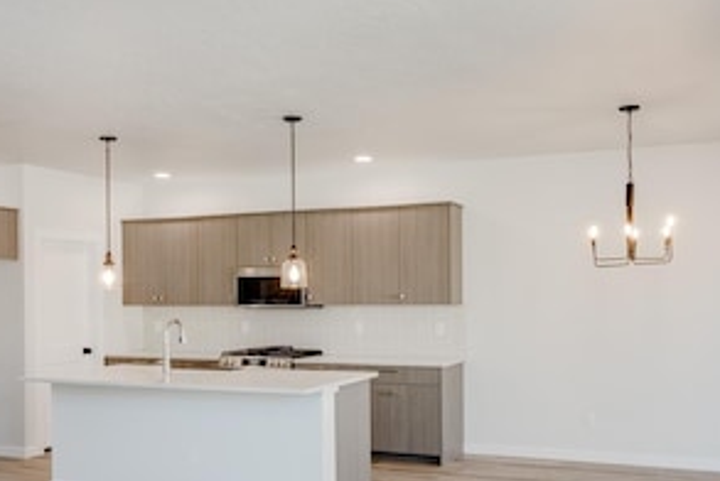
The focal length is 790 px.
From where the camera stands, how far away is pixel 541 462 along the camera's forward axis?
659 centimetres

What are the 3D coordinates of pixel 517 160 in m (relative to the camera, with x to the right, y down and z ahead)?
(1.39, -0.69, 7.03)

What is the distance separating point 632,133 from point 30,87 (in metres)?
4.21

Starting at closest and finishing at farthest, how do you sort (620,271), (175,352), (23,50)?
(23,50)
(620,271)
(175,352)

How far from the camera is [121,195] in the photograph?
839 centimetres

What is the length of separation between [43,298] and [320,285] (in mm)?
2699

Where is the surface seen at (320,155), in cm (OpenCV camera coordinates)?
(-35, -73, 695)

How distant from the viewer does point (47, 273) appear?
25.2 ft

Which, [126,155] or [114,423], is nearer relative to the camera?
[114,423]

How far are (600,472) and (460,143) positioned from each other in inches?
113

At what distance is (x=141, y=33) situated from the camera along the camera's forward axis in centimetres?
379

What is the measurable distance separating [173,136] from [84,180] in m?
2.36

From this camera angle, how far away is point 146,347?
8447 mm

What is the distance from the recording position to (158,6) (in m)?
3.45

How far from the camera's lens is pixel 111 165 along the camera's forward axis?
7423 millimetres

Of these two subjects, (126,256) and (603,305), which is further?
(126,256)

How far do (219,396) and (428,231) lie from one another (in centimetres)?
257

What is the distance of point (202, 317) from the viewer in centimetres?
818

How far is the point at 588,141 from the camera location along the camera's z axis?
6310 millimetres

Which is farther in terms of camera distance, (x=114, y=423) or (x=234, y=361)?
(x=234, y=361)

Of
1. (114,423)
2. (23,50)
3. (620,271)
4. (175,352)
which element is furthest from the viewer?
(175,352)

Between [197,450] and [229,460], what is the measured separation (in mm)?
262

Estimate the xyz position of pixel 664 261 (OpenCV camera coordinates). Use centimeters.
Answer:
(249, 18, 644)
